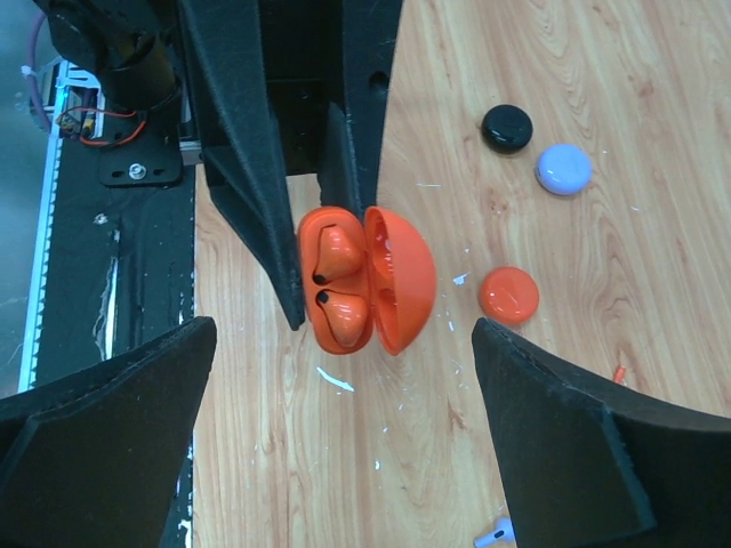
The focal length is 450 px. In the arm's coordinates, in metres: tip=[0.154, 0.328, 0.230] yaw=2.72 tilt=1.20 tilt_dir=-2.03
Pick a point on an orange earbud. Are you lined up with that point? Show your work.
Orange earbud: at (346, 311)
Spot straight below the gripper: (342, 329)
Gap right in the image ≈ 0.001 m
Gap up in the image ≈ 0.004 m
Image right, in the arm's axes = (cos(yaw), sin(yaw)) = (cos(2.72), sin(2.72)) = (-0.912, 0.409)
Image up, in the arm's axes = (-sin(yaw), cos(yaw)) = (-0.409, -0.912)
Move = gap right × image right + gap up × image up = 0.001 × (-0.912, 0.409) + 0.004 × (-0.409, -0.912) = (-0.003, -0.003) m
Target = tip + move = (0.154, 0.328) + (-0.003, -0.003) = (0.151, 0.325) m
Length of the move = √((-0.003)² + (-0.003)²) = 0.004 m
Lined up (within 0.02 m)? 0.004 < 0.02, so yes
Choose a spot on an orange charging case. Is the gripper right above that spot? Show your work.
Orange charging case: at (394, 282)
Spot straight below the gripper: (342, 329)
Gap right in the image ≈ 0.013 m
Gap up in the image ≈ 0.009 m
Image right, in the arm's axes = (cos(yaw), sin(yaw)) = (cos(2.72), sin(2.72)) = (-0.912, 0.409)
Image up, in the arm's axes = (-sin(yaw), cos(yaw)) = (-0.409, -0.912)
Move = gap right × image right + gap up × image up = 0.013 × (-0.912, 0.409) + 0.009 × (-0.409, -0.912) = (-0.016, -0.003) m
Target = tip + move = (0.154, 0.328) + (-0.016, -0.003) = (0.138, 0.325) m
Length of the move = √((-0.016)² + (-0.003)²) = 0.016 m
Lined up (within 0.02 m)? 0.016 < 0.02, so yes
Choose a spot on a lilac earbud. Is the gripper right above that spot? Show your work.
Lilac earbud: at (500, 530)
Spot straight below the gripper: (342, 329)
Gap right in the image ≈ 0.127 m
Gap up in the image ≈ -0.104 m
Image right, in the arm's axes = (cos(yaw), sin(yaw)) = (cos(2.72), sin(2.72)) = (-0.912, 0.409)
Image up, in the arm's axes = (-sin(yaw), cos(yaw)) = (-0.409, -0.912)
Move = gap right × image right + gap up × image up = 0.127 × (-0.912, 0.409) + (-0.104) × (-0.409, -0.912) = (-0.073, 0.147) m
Target = tip + move = (0.154, 0.328) + (-0.073, 0.147) = (0.081, 0.475) m
Length of the move = √((-0.073)² + 0.147²) = 0.164 m
Lined up (within 0.02 m)? 0.164 ≥ 0.02, so no
